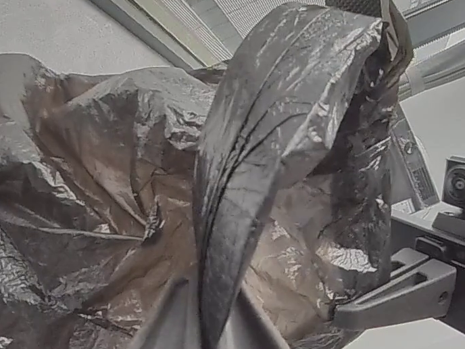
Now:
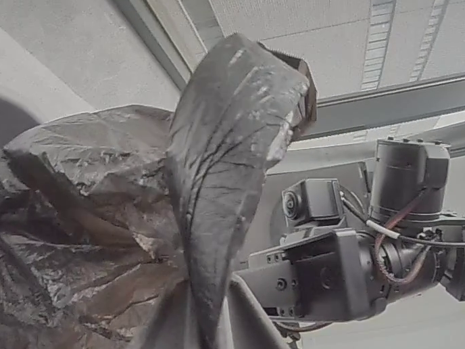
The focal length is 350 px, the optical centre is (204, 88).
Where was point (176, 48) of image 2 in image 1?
[166, 31]
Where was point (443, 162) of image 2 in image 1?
moved
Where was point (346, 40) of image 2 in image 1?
out of view
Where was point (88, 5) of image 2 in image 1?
[73, 9]
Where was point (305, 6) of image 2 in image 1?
out of view
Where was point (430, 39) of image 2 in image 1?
out of view
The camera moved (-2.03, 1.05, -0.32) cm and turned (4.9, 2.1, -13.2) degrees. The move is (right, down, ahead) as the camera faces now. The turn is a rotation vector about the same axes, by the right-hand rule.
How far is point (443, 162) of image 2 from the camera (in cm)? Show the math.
Match in image 1: it moved, so can't triangulate
Depth ~ 22.3 cm
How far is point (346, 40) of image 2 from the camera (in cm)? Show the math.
Match in image 1: out of view, so can't triangulate
Depth ~ 123.8 cm
